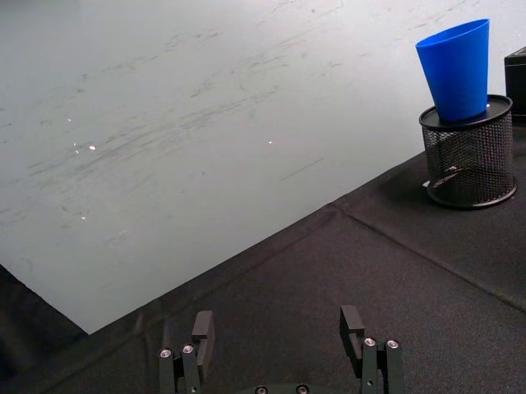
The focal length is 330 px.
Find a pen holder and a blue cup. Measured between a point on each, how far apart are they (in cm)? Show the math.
Pen holder: pixel (470, 161), depth ≈ 32.8 cm
Blue cup: pixel (456, 71), depth ≈ 30.2 cm
Difference across the image ≈ 8.8 cm
Depth difference = 32.8 - 30.2 = 2.6 cm
Total distance = √(difference across the image² + depth difference²) = √(8.8² + 2.6²) = 9.2 cm
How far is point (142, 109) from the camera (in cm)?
60.6
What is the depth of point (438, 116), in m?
0.35
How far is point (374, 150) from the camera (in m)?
0.79
